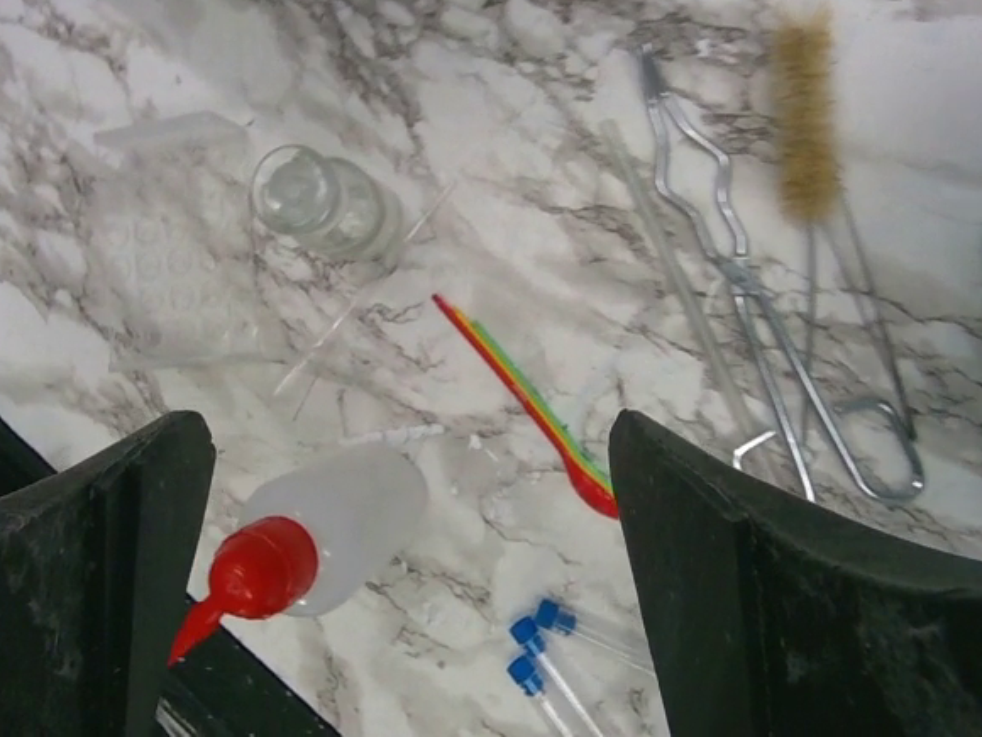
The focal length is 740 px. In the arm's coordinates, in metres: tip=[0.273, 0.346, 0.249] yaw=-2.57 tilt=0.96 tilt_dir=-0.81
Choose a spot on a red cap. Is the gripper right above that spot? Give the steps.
Red cap: pixel (266, 558)
Where the gripper would land: (544, 399)
Offset right in the picture ~ -0.082 m
Offset up in the picture ~ -0.052 m
Picture right, in the arm's axes = (cos(yaw), sin(yaw)) = (cos(-2.57), sin(-2.57)) = (-0.841, -0.541)
Picture up, in the arm's axes = (-sin(yaw), cos(yaw)) = (0.541, -0.841)
Move = offset right * picture right + offset up * picture up = -0.082 * (-0.841, -0.541) + (-0.052) * (0.541, -0.841) = (0.041, 0.088) m
New position = tip + move = (0.273, 0.346) + (0.041, 0.088) = (0.314, 0.434) m
Distance to move = sqrt(0.041**2 + 0.088**2) = 0.097 m
Lined up (within 0.02 m)? 0.097 >= 0.02, so no
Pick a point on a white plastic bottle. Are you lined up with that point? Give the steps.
White plastic bottle: pixel (331, 515)
Where the gripper would land: (544, 399)
Offset right in the picture ~ -0.073 m
Offset up in the picture ~ -0.043 m
Picture right, in the arm's axes = (cos(yaw), sin(yaw)) = (cos(-2.57), sin(-2.57)) = (-0.841, -0.541)
Picture up, in the arm's axes = (-sin(yaw), cos(yaw)) = (0.541, -0.841)
Move = offset right * picture right + offset up * picture up = -0.073 * (-0.841, -0.541) + (-0.043) * (0.541, -0.841) = (0.038, 0.076) m
New position = tip + move = (0.273, 0.346) + (0.038, 0.076) = (0.311, 0.422) m
Distance to move = sqrt(0.038**2 + 0.076**2) = 0.085 m
Lined up (within 0.02 m)? 0.085 >= 0.02, so no
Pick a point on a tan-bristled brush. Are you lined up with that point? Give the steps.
Tan-bristled brush: pixel (810, 168)
Where the gripper would land: (544, 399)
Offset right in the picture ~ 0.123 m
Offset up in the picture ~ 0.105 m
Picture right, in the arm's axes = (cos(yaw), sin(yaw)) = (cos(-2.57), sin(-2.57)) = (-0.841, -0.541)
Picture up, in the arm's axes = (-sin(yaw), cos(yaw)) = (0.541, -0.841)
Move = offset right * picture right + offset up * picture up = 0.123 * (-0.841, -0.541) + 0.105 * (0.541, -0.841) = (-0.047, -0.155) m
New position = tip + move = (0.273, 0.346) + (-0.047, -0.155) = (0.226, 0.191) m
Distance to move = sqrt((-0.047)**2 + (-0.155)**2) = 0.162 m
Lined up (within 0.02 m)? 0.162 >= 0.02, so no
